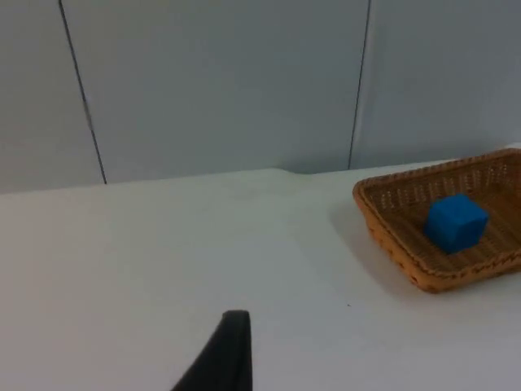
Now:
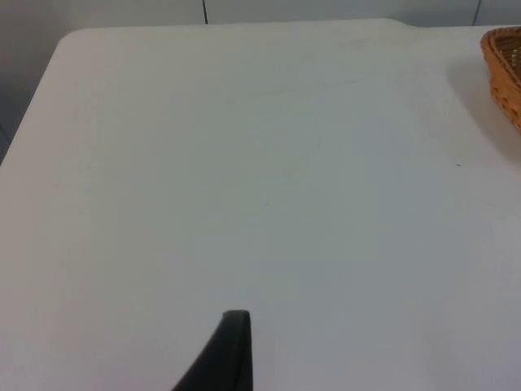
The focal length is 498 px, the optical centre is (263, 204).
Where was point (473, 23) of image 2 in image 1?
[348, 166]
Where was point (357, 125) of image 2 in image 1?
[254, 274]
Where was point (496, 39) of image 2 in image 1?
[365, 189]
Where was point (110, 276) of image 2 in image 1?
out of view
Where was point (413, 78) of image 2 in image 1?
[301, 223]
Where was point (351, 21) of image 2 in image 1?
[242, 172]
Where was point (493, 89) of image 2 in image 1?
[370, 229]
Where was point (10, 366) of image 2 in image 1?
out of view
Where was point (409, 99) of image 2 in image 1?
[299, 245]
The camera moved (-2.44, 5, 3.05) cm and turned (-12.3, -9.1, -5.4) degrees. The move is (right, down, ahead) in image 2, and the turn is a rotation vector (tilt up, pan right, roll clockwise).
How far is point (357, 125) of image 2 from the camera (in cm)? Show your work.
Match in image 1: (254, 274)
Lens distortion: small
With the camera's turn undone = (254, 274) rotated by (12.3, 9.1, 5.4) degrees = (332, 169)
Shift in y = 169 - 125 = 44 px
Pixels from centre = 169 - 204 = -35 px
Depth = (focal length × move down - pixels from centre × move ahead) / shift = (498 × 5 - (-35) × 3.05) / 44 = (2490 - (-106.75)) / 44 = 2596.75 / 44 = 59.0 cm
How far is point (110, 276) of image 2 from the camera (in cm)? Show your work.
Match in image 1: out of view, so can't triangulate
Depth ≈ 44.0 cm
